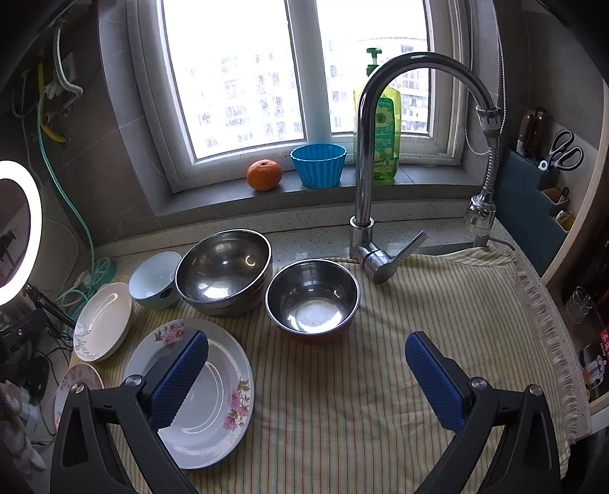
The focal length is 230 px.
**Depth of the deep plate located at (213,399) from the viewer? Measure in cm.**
23.6 cm

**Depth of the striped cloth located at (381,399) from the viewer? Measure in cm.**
22.9 cm

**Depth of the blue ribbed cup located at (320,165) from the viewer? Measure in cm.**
44.2 cm

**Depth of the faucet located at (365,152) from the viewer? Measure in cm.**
31.3 cm

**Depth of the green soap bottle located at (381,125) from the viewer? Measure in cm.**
42.1 cm

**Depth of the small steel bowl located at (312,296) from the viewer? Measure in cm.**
32.4 cm

